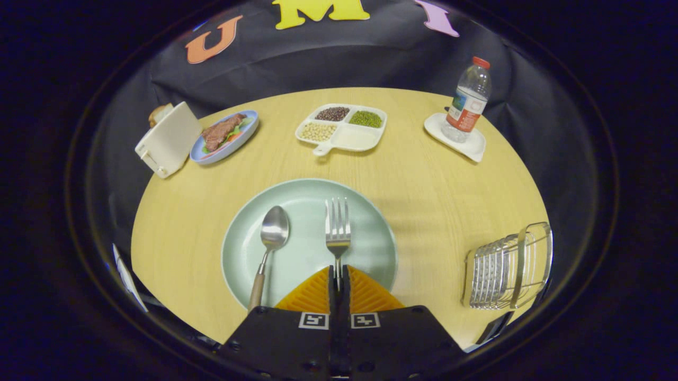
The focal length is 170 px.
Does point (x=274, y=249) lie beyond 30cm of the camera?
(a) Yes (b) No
(b) No

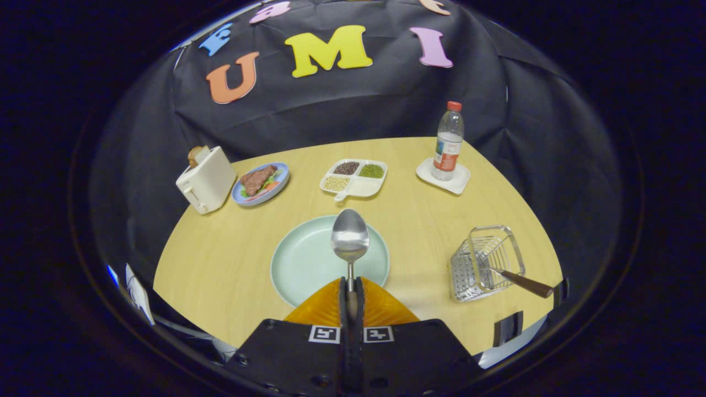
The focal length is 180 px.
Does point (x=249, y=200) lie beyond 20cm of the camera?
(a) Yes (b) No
(a) Yes

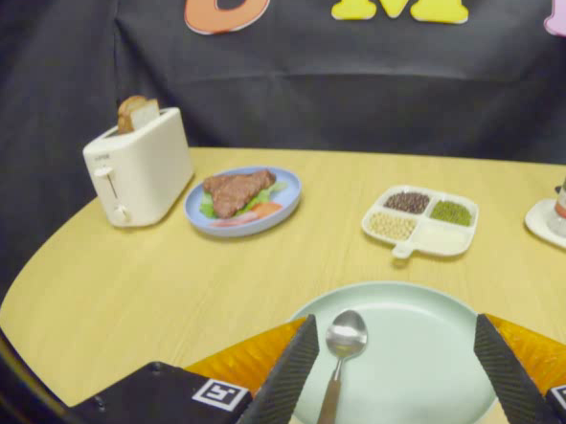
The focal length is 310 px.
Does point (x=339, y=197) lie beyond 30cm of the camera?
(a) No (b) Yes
(b) Yes

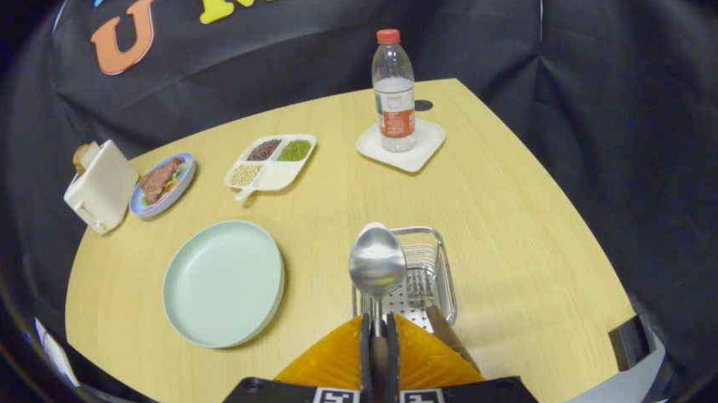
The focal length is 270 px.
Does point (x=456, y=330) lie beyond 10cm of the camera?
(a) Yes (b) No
(a) Yes

